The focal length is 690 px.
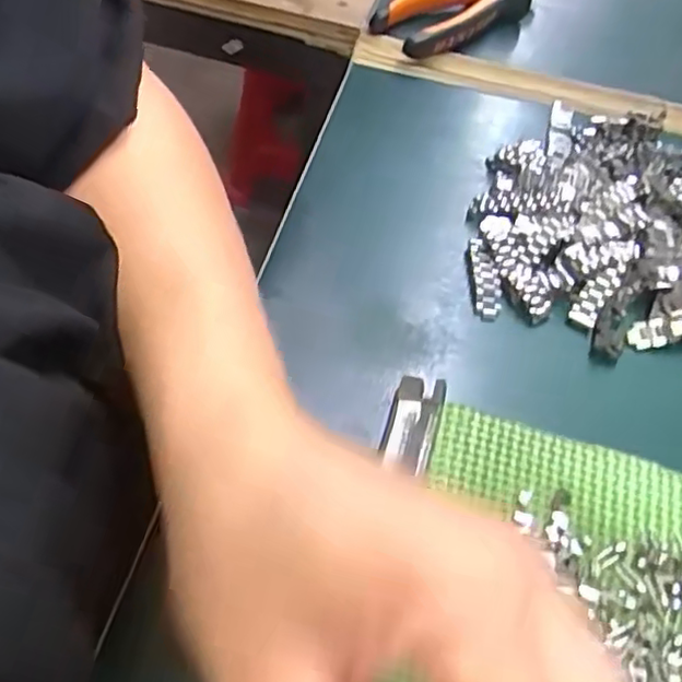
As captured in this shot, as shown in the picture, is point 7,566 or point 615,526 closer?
point 7,566

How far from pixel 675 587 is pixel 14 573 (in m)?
0.23

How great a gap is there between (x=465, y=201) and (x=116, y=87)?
21.1cm

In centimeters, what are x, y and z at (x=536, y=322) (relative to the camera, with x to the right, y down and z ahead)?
(9.6, -1.0, 35.0)

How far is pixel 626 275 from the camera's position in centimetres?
35.7

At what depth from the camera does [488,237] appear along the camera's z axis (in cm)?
36.4

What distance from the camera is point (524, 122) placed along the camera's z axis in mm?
430

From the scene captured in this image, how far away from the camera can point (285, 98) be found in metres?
0.55

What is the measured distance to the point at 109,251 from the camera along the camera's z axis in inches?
8.63

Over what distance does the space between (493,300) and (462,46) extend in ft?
0.73

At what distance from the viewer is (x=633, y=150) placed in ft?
1.36

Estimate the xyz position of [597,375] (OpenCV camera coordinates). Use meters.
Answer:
(0.123, 0.016, 0.343)

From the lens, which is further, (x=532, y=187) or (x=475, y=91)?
(x=475, y=91)

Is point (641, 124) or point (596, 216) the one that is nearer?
point (596, 216)

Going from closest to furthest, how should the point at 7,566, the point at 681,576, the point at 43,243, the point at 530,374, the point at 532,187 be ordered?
the point at 7,566, the point at 43,243, the point at 681,576, the point at 530,374, the point at 532,187

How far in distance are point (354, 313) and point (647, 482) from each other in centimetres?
14.8

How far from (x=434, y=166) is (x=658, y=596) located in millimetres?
250

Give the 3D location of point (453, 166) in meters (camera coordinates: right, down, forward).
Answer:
(0.066, -0.103, 0.408)

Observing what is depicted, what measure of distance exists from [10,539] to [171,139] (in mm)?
170

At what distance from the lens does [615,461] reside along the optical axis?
0.986 ft

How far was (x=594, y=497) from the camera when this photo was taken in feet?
0.95

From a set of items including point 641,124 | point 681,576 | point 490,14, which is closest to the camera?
point 681,576

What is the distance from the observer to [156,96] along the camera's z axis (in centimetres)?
28.1
